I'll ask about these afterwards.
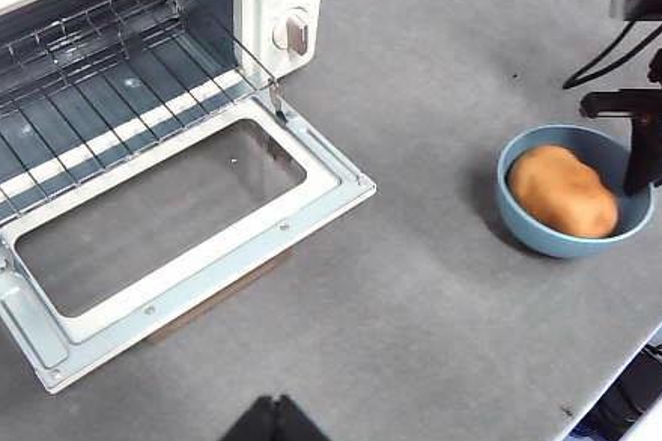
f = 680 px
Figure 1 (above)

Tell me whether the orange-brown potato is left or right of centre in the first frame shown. right
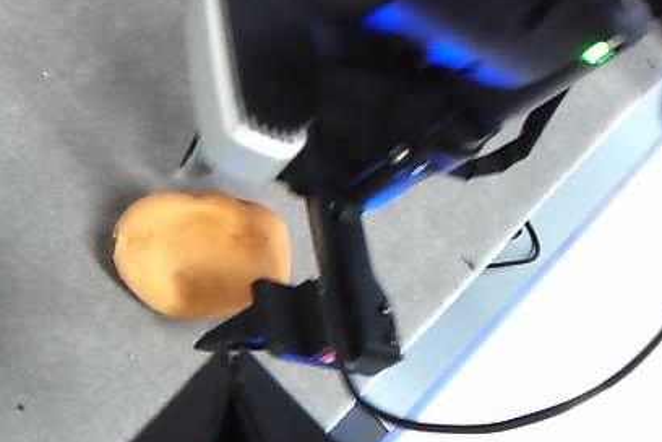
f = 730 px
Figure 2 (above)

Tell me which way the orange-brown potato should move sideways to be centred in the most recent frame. right
